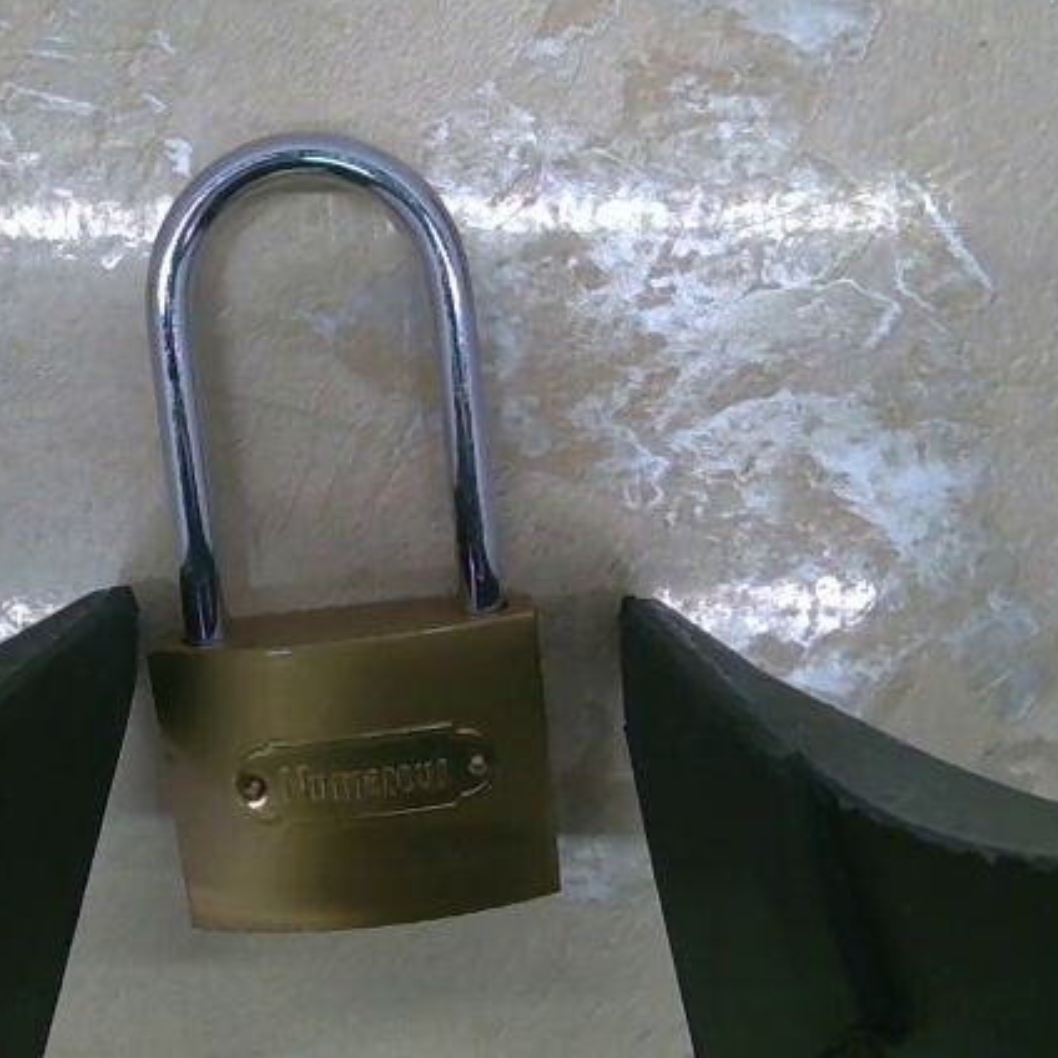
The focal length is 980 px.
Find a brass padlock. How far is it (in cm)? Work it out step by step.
Pixel: (358, 757)
Edges: (292, 135), (371, 924)
Size in the image = √((371 − 292)² + (924 − 135)²) = 793 px
Real size ≈ 11.5 cm
Depth = focal length × real size / size in the image = 980 × 11.5 / 793 = 14.2 cm
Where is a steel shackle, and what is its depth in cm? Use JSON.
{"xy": [275, 158], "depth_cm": 13.8}
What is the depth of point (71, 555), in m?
0.151
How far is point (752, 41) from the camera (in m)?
0.139
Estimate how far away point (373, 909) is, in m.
0.143
